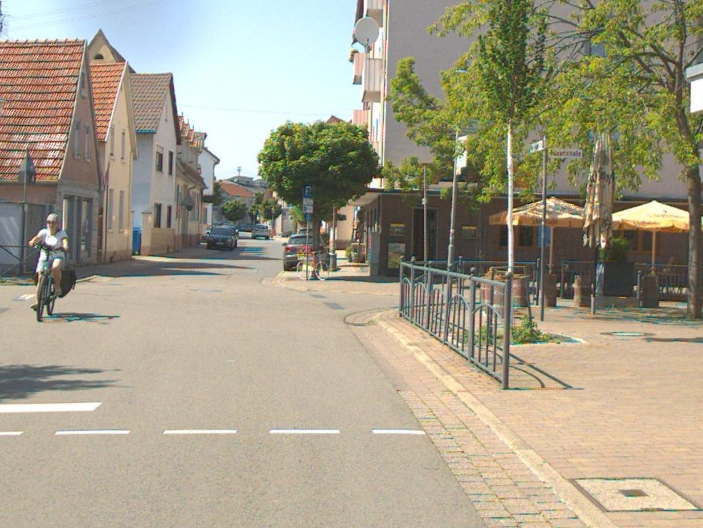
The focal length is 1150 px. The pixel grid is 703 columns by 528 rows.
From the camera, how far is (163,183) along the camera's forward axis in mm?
60855

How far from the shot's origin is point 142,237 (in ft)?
185

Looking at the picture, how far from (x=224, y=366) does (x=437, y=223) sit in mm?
28204

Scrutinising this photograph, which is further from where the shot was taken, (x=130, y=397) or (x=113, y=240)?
(x=113, y=240)

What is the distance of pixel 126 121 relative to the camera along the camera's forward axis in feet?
161

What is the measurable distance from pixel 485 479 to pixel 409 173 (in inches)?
1131

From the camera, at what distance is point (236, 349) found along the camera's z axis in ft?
49.1

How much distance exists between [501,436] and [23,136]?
32.9m

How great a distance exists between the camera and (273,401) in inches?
392

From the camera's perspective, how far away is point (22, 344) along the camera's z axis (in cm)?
1569

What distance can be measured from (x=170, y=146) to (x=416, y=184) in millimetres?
29705

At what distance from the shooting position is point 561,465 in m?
7.25

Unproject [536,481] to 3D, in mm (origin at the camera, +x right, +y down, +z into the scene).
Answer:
(1077, 1206, 6785)

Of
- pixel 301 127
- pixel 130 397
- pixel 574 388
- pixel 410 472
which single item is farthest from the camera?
pixel 301 127

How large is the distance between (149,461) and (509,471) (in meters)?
2.26

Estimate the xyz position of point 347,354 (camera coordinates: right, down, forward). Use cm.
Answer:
(-5, 105, 1403)

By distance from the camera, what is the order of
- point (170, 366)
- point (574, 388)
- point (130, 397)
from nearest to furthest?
point (130, 397) → point (574, 388) → point (170, 366)

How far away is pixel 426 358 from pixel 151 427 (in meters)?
5.34

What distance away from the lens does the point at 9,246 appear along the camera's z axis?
33.1 m

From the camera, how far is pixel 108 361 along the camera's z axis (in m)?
13.4

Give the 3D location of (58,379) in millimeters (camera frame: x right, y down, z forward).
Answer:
(-3005, 1128, 11815)

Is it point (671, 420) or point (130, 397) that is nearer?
point (671, 420)
